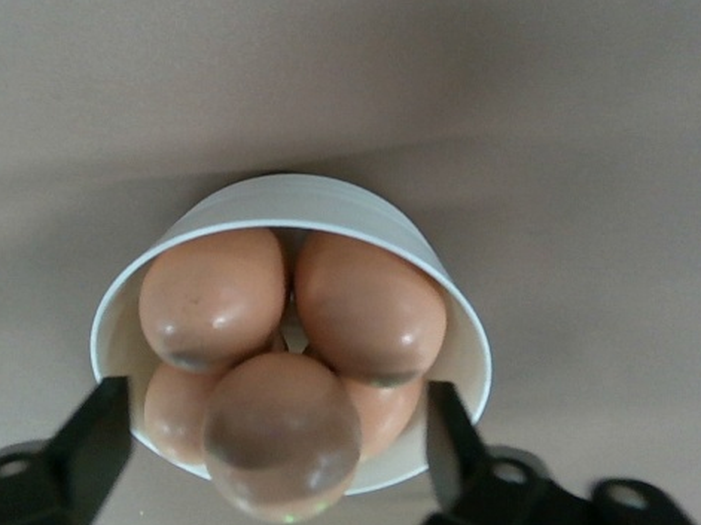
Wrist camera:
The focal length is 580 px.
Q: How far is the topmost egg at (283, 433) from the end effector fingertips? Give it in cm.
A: 2.0
